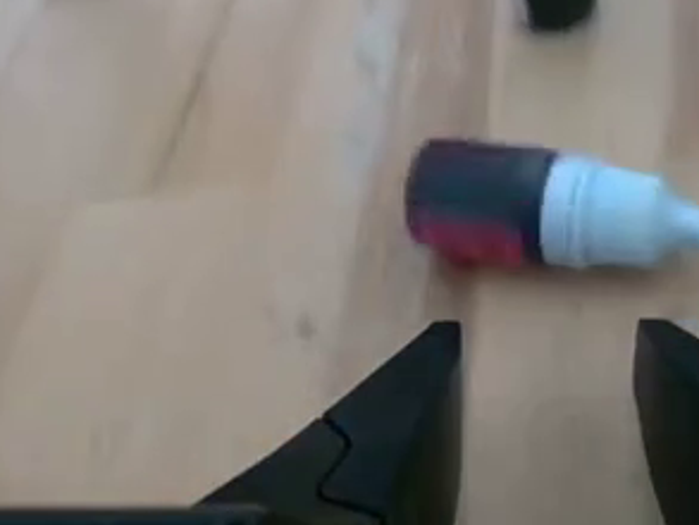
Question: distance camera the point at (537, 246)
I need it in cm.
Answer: 11.7 cm.

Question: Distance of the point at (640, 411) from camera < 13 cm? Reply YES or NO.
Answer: YES.

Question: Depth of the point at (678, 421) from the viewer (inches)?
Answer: 3.3 in.

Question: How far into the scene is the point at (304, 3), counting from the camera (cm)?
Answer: 19.6 cm.

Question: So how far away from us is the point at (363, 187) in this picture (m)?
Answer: 0.153 m.

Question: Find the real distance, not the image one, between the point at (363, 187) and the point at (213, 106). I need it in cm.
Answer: 5.1 cm.

